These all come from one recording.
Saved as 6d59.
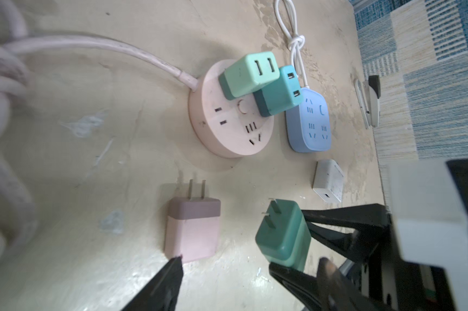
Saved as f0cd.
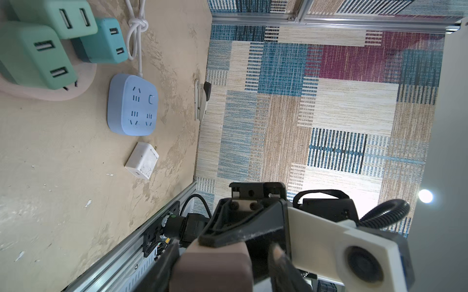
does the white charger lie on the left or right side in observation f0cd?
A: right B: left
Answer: B: left
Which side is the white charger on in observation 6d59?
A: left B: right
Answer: B: right
